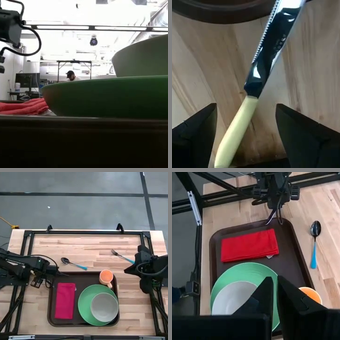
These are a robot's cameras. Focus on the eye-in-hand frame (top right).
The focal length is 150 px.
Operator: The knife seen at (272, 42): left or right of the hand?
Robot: right
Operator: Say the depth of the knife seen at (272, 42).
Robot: 10.0 centimetres
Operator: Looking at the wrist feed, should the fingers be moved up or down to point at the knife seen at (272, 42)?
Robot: up
